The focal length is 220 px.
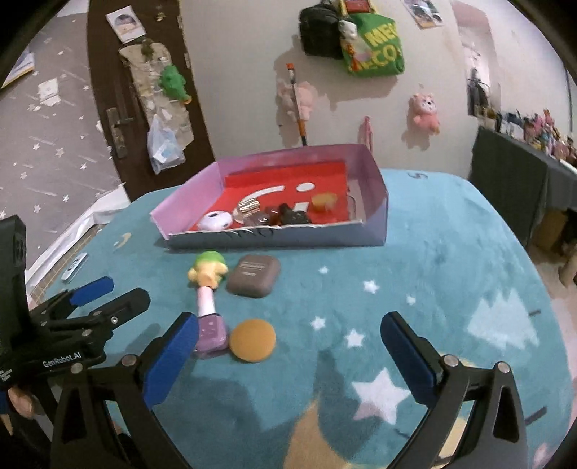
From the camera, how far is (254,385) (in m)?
0.15

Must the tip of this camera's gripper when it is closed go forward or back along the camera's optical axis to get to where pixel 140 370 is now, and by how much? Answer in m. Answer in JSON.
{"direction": "back", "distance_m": 0.072}

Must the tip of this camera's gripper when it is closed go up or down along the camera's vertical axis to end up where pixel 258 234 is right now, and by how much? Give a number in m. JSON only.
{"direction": "up", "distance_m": 0.055}

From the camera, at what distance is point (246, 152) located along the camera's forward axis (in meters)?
1.40

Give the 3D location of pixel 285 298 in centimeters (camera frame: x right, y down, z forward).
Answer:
(-0.3, 4.6, 21.0)

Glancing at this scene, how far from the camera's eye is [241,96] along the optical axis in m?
1.13

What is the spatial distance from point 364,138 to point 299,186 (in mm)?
1032

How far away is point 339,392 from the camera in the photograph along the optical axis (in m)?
0.13

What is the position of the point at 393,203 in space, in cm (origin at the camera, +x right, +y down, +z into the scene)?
(16.1, -7.3, 30.9)

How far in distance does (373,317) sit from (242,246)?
0.585ft

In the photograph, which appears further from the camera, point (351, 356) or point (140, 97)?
point (140, 97)

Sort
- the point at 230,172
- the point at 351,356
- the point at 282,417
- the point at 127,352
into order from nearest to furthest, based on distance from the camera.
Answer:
the point at 282,417
the point at 351,356
the point at 127,352
the point at 230,172

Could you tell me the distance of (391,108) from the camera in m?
0.99

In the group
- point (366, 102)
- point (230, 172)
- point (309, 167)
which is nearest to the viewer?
point (309, 167)

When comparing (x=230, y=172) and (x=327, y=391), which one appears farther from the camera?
(x=230, y=172)

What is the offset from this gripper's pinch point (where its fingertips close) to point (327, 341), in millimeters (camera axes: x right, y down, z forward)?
(30, 37, 37)

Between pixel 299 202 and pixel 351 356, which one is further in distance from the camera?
pixel 299 202

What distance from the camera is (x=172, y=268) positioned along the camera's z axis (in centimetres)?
27.9

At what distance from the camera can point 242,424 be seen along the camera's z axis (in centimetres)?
12.1

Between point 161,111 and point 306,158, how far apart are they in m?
1.01

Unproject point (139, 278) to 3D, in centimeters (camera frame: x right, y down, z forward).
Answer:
(-22.4, 4.2, 27.6)

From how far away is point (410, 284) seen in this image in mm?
190

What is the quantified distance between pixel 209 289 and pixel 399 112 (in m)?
1.35

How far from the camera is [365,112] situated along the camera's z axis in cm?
104.9

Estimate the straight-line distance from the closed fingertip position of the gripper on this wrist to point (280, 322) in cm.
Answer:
6.6

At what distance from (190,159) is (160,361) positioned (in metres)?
1.42

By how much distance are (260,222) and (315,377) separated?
0.648ft
